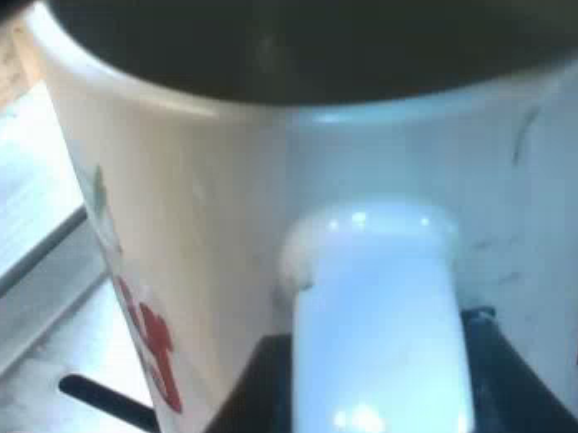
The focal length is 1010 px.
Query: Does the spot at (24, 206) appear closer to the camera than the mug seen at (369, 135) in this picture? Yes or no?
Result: no
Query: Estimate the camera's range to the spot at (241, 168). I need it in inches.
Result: 4.1 inches
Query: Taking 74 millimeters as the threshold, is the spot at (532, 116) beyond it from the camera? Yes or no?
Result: yes
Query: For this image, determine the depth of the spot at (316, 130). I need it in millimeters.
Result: 97 millimeters
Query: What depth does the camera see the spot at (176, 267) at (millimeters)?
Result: 125 millimeters
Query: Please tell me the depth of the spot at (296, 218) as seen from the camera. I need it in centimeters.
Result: 10.7 centimeters
